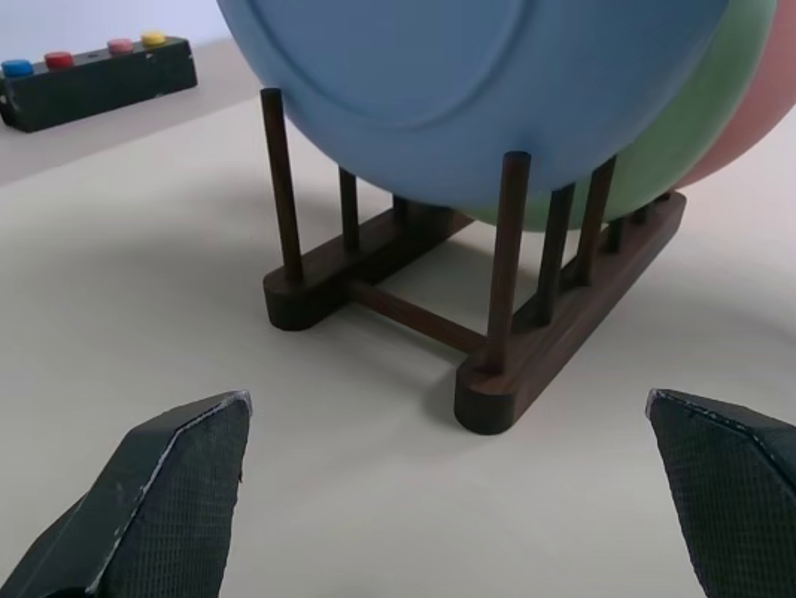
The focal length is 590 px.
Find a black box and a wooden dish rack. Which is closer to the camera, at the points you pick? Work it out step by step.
Black box: pixel (94, 79), depth ≈ 51.5 cm
Wooden dish rack: pixel (504, 299), depth ≈ 20.0 cm
Comparison: 20.0 < 51.5
Closer: wooden dish rack
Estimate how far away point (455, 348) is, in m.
0.240
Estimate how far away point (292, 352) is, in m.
0.251
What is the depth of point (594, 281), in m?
0.263
